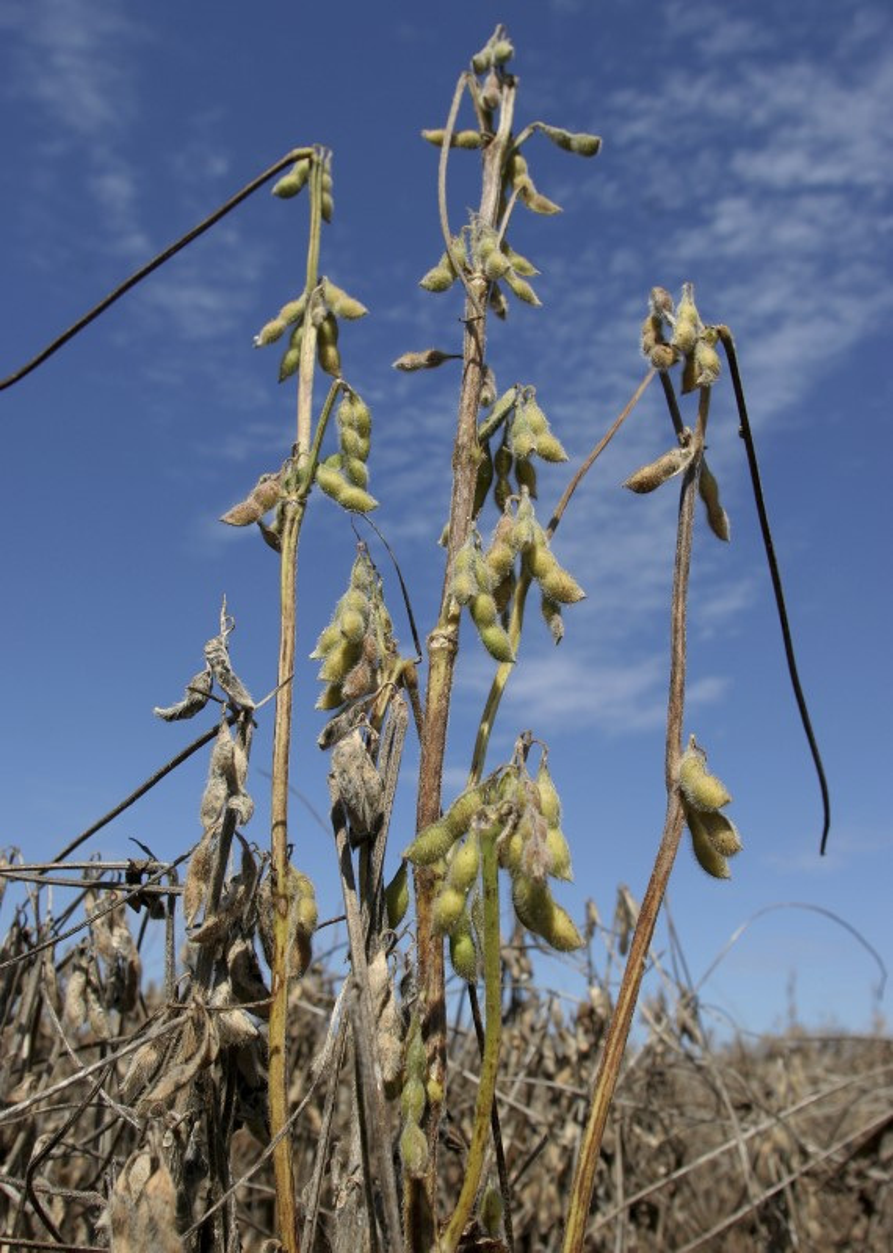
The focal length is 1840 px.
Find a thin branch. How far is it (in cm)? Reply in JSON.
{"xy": [777, 575], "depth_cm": 91.5}
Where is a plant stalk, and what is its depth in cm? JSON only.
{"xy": [444, 641], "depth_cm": 90.3}
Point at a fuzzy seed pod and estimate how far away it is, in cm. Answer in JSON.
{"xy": [713, 503], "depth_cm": 91.8}
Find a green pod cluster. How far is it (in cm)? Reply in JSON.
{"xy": [414, 1103], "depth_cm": 81.0}
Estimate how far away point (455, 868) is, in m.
0.818
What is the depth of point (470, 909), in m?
0.834
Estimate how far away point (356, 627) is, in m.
0.929
